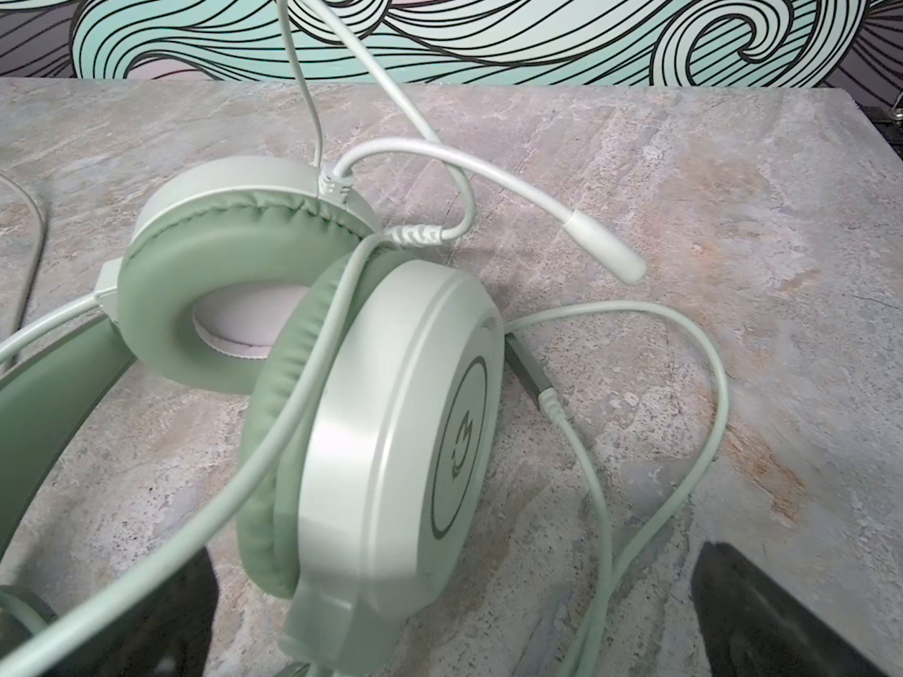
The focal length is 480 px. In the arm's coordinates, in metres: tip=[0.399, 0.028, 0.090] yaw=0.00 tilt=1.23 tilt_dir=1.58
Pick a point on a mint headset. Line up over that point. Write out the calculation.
Mint headset: at (264, 293)
Where the gripper would land: (455, 658)
Offset right in the image ~ -0.065 m
Offset up in the image ~ 0.092 m
Image right, in the arm's axes = (cos(yaw), sin(yaw)) = (cos(0.00), sin(0.00)) = (1.000, 0.000)
Image up, in the arm's axes = (-sin(yaw), cos(yaw)) = (0.000, 1.000)
Move = offset right * image right + offset up * image up = -0.065 * (1.000, 0.000) + 0.092 * (0.000, 1.000) = (-0.065, 0.092) m
Target = tip + move = (0.399, 0.028) + (-0.065, 0.092) = (0.334, 0.120) m
Distance to move = sqrt((-0.065)**2 + 0.092**2) = 0.113 m
Lined up before the move (within 0.02 m)? 0.113 >= 0.02, so no
